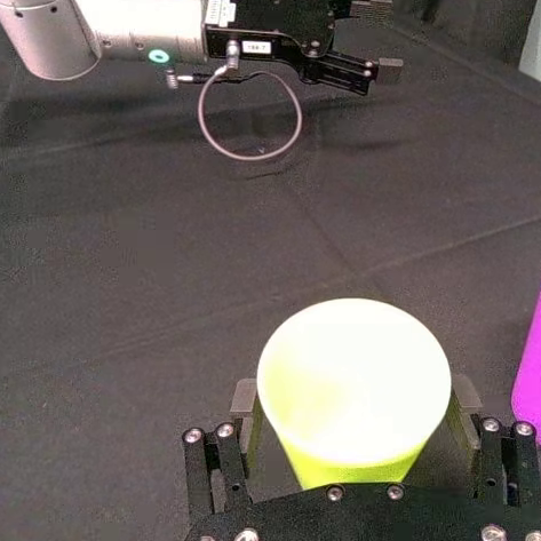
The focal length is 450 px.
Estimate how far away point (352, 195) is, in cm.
36.8
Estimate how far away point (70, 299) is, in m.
0.285
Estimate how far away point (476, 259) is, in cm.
31.1
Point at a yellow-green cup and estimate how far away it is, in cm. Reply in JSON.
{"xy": [359, 368], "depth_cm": 17.8}
